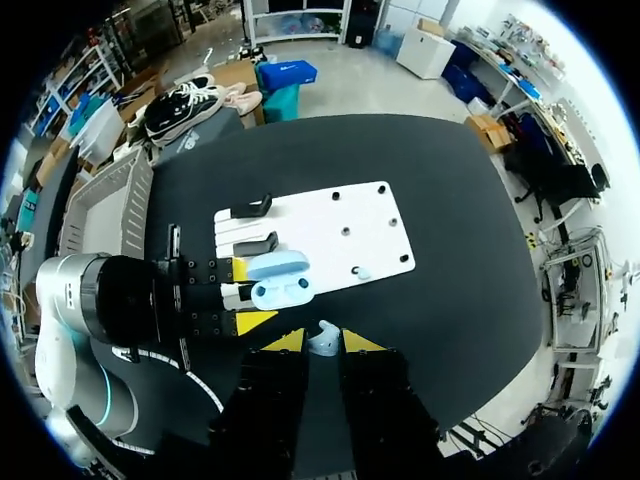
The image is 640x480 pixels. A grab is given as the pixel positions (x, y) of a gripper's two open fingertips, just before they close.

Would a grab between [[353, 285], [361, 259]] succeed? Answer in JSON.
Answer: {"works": true}

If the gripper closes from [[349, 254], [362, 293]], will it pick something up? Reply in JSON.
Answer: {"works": true}

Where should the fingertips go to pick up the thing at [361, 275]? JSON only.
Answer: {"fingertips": [[350, 260], [366, 285]]}

